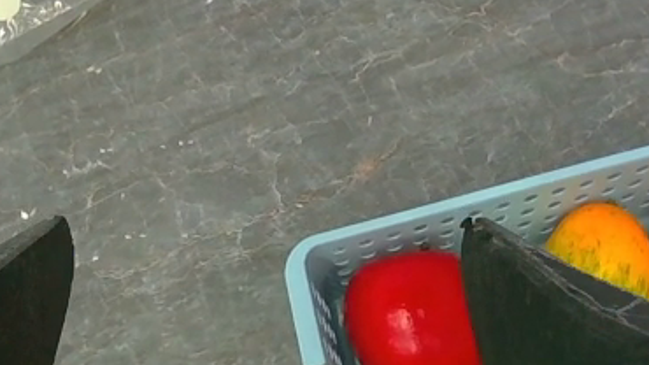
> tcp to the food near (406, 318) along the approach axis, how far
Something like 66 millimetres.
> Are my finger tips less than 150 millimetres off from the blue basket near (502, 206)? True or false?
false
> How much lateral travel brings the tool tip in line with the food near (406, 318)?
68 millimetres to the right, approximately.
